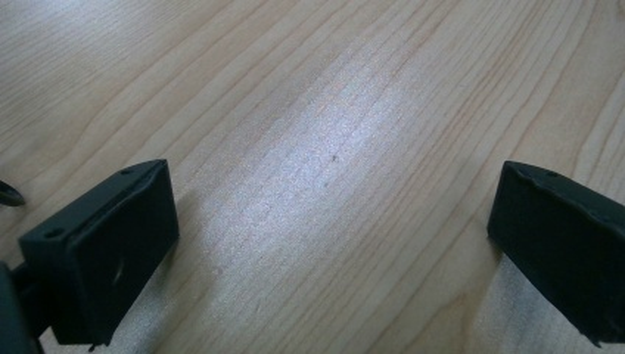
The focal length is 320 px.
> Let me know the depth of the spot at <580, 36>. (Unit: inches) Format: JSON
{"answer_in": 5.1}
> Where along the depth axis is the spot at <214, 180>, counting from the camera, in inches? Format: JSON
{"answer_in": 4.0}
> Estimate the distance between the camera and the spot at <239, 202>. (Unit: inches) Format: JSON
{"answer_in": 3.9}
